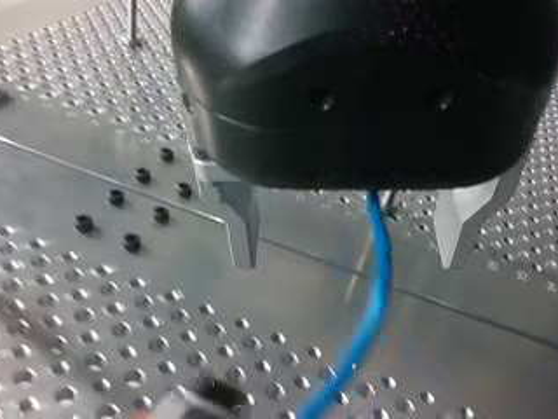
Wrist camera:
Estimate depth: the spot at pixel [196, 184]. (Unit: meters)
About 0.363 meters.

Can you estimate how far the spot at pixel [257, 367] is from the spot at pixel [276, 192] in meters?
About 0.145 meters.

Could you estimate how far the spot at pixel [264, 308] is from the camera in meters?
About 0.285 meters.

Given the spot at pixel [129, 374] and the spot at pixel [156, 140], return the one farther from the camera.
The spot at pixel [156, 140].

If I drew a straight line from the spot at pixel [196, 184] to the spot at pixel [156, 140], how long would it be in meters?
About 0.059 meters.

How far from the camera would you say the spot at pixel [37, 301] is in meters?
About 0.265 meters.

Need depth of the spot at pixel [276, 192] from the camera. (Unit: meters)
About 0.370 meters.

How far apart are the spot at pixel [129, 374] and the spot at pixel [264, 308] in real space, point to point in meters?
About 0.076 meters.

